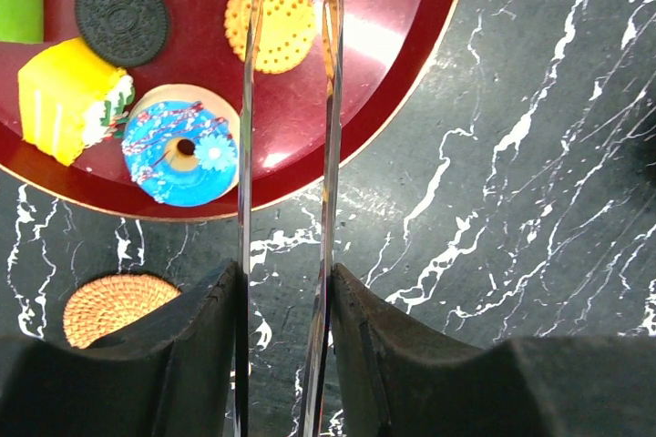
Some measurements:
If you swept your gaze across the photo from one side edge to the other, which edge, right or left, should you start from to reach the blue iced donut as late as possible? Right.
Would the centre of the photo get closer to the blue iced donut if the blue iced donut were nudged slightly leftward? No.
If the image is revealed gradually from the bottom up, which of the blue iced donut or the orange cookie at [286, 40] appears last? The orange cookie.
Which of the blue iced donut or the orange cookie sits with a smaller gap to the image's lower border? The blue iced donut.
